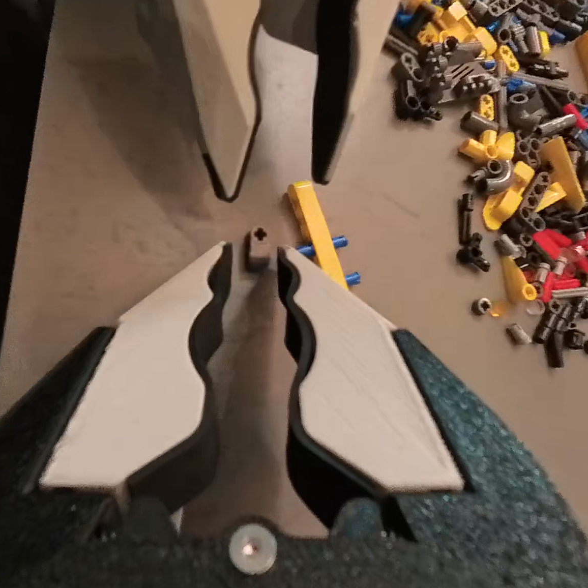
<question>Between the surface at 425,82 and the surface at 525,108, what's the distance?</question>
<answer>approximately 56mm</answer>
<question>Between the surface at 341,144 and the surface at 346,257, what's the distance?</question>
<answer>approximately 50mm</answer>
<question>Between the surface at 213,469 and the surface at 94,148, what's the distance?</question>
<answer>approximately 124mm</answer>
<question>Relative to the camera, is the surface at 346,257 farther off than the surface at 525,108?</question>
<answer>no</answer>
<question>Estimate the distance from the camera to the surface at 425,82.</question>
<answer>approximately 196mm</answer>
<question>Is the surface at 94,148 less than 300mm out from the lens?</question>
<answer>yes</answer>
